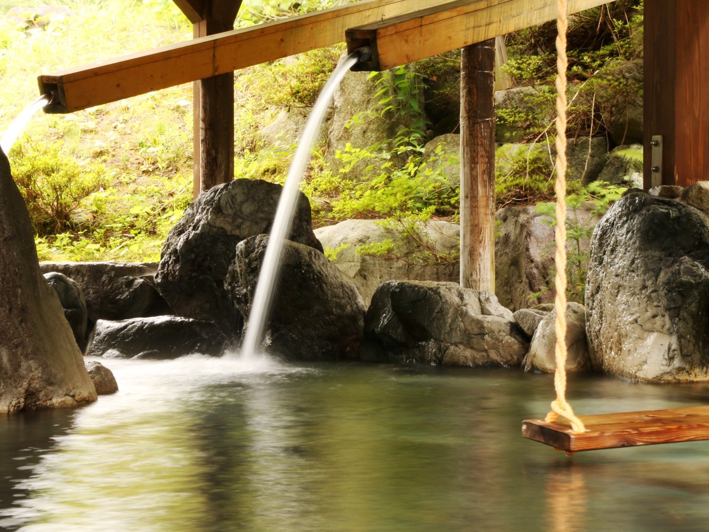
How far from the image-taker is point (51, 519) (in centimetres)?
336

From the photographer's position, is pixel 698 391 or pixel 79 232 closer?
pixel 698 391

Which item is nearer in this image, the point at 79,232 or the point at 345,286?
the point at 345,286

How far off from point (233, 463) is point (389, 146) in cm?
993

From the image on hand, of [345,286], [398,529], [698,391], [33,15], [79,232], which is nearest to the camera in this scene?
[398,529]

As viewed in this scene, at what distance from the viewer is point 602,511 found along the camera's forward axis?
3439mm

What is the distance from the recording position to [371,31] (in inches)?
228

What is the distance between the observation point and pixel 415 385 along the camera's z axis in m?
6.68

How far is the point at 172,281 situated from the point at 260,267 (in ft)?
4.00

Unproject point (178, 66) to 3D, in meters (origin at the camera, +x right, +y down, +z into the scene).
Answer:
(-1.36, -1.54, 7.27)

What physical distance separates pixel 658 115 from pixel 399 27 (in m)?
2.62

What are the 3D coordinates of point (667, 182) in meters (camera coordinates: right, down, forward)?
(2.47, -0.66, 7.49)

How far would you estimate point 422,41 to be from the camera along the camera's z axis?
608 cm

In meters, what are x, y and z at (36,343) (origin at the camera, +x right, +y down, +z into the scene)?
(-1.90, 0.46, 5.63)

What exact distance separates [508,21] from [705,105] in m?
1.80

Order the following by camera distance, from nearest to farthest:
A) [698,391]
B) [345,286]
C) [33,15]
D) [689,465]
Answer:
[689,465] → [698,391] → [345,286] → [33,15]

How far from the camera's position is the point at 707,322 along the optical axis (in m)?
6.82

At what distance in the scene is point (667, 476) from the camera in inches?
158

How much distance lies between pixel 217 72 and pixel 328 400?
2.95m

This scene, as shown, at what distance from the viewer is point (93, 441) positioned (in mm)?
4727

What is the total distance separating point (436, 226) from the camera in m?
11.1

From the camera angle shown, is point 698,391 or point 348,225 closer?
point 698,391

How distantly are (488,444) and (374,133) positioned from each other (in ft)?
31.9
